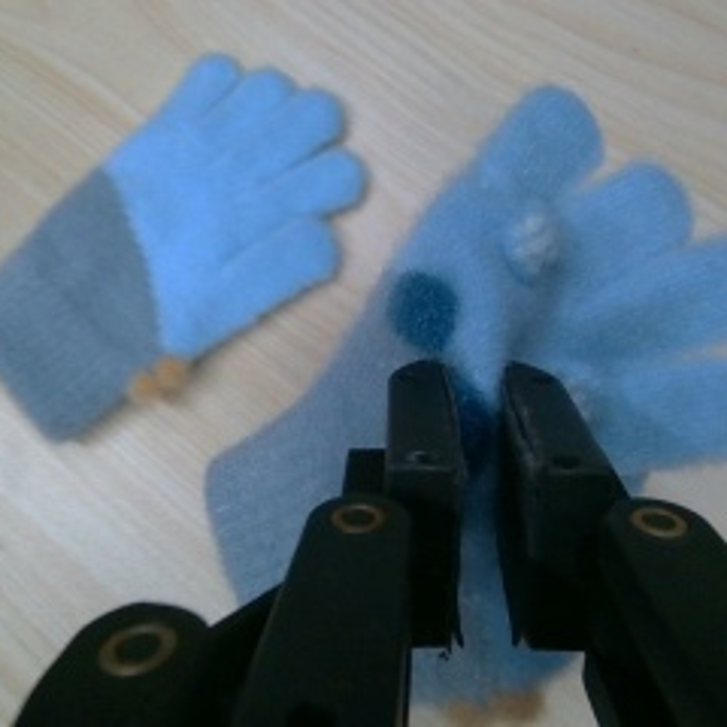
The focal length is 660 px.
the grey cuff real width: 56 mm.
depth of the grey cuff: 196 mm.
